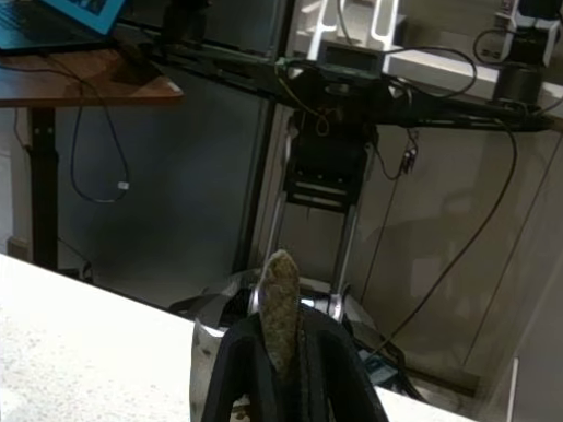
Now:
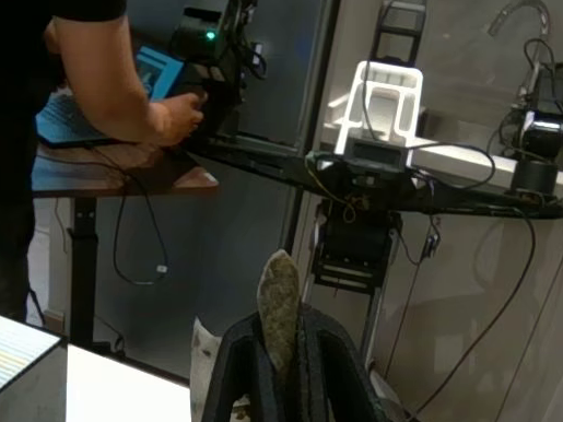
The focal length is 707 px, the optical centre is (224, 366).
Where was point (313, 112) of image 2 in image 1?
[286, 14]
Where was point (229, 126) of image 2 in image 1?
[194, 31]
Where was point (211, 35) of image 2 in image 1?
out of view
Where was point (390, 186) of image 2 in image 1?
[366, 94]
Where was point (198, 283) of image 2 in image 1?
[166, 205]
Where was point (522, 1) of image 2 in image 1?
out of view
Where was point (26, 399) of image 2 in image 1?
out of view
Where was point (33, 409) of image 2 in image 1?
out of view
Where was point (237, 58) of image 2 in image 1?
out of view
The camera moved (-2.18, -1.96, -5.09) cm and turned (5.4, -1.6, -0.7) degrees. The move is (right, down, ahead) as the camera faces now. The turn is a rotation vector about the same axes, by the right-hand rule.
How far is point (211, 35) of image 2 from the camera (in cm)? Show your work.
Match in image 1: out of view, so can't triangulate
Depth ~ 115.4 cm
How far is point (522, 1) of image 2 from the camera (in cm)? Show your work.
Match in image 1: out of view, so can't triangulate
Depth ~ 165.7 cm
